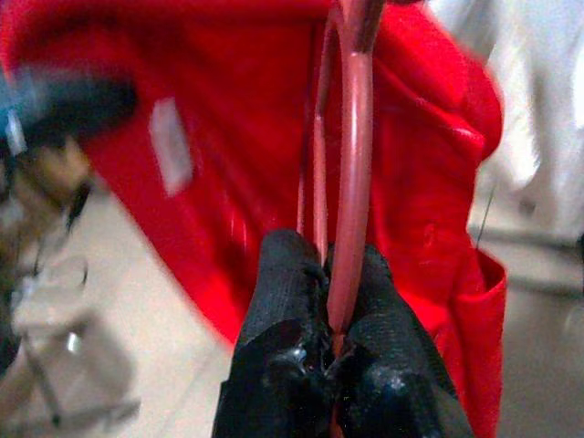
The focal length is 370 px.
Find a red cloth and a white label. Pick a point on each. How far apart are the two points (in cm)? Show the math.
Red cloth: pixel (203, 227), depth ≈ 18.2 cm
White label: pixel (167, 132), depth ≈ 15.7 cm
Offset across the image ≈ 4.2 cm
Depth offset = 18.2 − 15.7 = 2.5 cm
Straight-line distance = √(offset across the image² + depth offset²) = √(4.2² + 2.5²) = 4.9 cm
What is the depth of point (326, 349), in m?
0.060
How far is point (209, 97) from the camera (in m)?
0.153
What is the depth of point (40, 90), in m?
0.127
